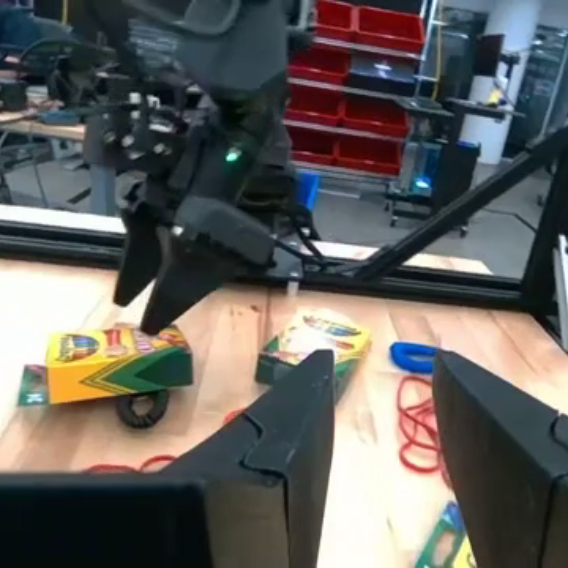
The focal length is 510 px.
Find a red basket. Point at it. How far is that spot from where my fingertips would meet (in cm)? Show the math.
Where the fingertips would meet: at (387, 377), depth: about 11.0 cm
Red basket: at (390, 30), depth: about 343.7 cm
Ahead = object depth - fingertip depth = 343.7 - 11.0 = 332.7 cm
Right of the fingertips: about 32.8 cm
Down from the fingertips: about -176.1 cm
Total distance = sqrt(ahead^2 + right^2 + down^2) = sqrt(332.7^2 + 32.8^2 + (-176.1)^2) = 377.9 cm
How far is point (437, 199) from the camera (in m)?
3.66
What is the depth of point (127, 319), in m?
0.49
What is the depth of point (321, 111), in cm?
368.9
